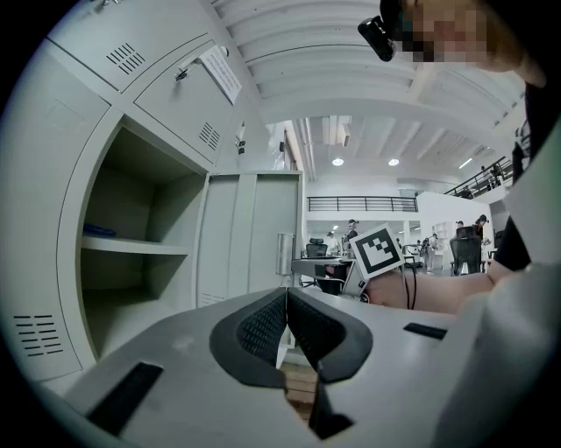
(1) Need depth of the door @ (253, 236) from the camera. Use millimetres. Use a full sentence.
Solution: Measured from the camera, the door @ (253, 236) is 296mm away.
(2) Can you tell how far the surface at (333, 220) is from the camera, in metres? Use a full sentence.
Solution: From the lens, the surface at (333, 220) is about 6.189m away.
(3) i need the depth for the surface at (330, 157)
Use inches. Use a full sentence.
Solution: Looking through the camera, the surface at (330, 157) is about 213.0in away.
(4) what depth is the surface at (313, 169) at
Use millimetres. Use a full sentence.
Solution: The camera sees the surface at (313, 169) at a depth of 6099mm.
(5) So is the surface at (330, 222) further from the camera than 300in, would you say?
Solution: no
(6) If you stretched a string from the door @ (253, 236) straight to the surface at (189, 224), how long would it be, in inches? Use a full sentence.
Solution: distance from the door @ (253, 236) to the surface at (189, 224) is roughly 8.1in
